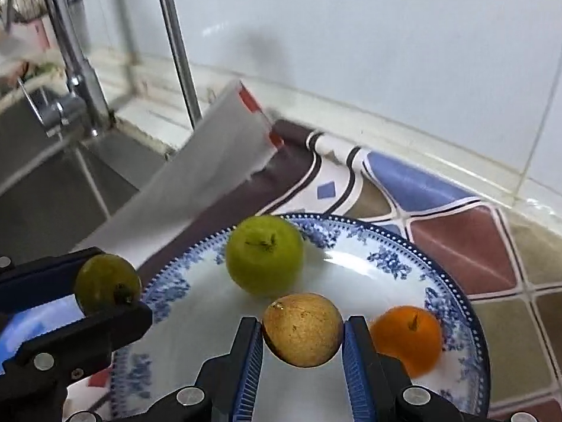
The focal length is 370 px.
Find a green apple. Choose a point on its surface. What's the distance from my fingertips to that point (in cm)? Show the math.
Where the fingertips would meet: pixel (305, 329), depth ~ 12.9 cm
Green apple: pixel (265, 247), depth ~ 20.7 cm
Forward = object depth - fingertip depth = 20.7 - 12.9 = 7.8 cm
Right of the fingertips ~ -2.2 cm
Down from the fingertips ~ -2.6 cm
Straight-line distance = sqrt(forward**2 + right**2 + down**2) = sqrt(7.8**2 + (-2.2)**2 + (-2.6)**2) = 8.5 cm
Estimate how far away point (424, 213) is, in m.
0.250
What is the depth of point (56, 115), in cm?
37.5
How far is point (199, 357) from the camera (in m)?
0.203
